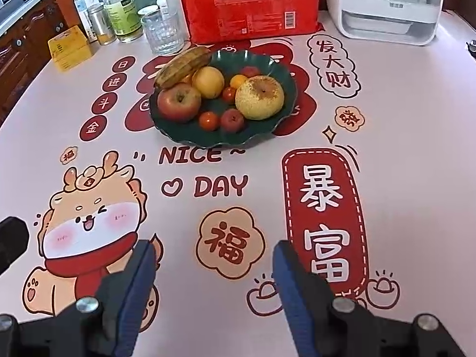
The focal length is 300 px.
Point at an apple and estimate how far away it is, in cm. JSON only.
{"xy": [178, 102], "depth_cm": 43.3}
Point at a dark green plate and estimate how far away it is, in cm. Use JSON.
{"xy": [227, 62], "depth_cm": 53.3}
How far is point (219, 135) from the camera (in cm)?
43.6
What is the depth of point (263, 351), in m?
0.264
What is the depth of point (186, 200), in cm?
38.9
